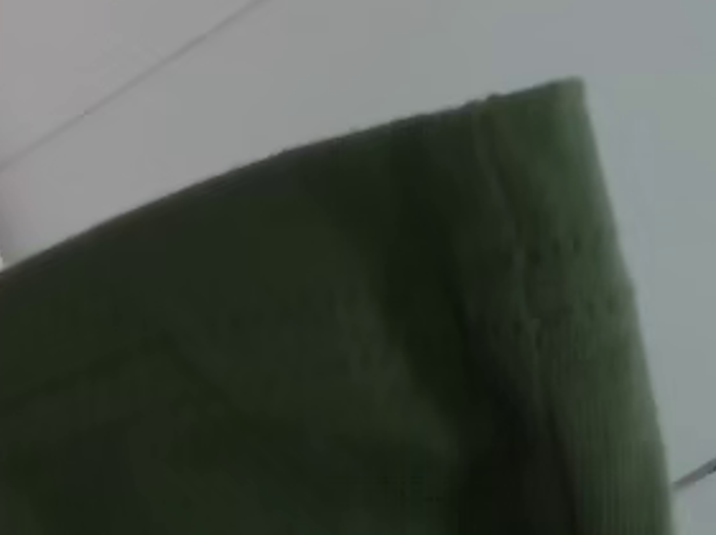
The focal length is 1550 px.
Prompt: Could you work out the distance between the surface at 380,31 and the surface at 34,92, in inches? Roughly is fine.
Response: 8 inches.

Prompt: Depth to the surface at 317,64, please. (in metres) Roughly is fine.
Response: 0.92 metres.

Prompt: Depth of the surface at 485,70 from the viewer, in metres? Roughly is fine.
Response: 0.89 metres.

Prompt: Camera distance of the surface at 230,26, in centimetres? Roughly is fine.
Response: 94 centimetres.

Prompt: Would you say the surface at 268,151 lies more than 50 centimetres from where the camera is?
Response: Yes.

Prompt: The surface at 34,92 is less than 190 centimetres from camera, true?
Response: Yes.

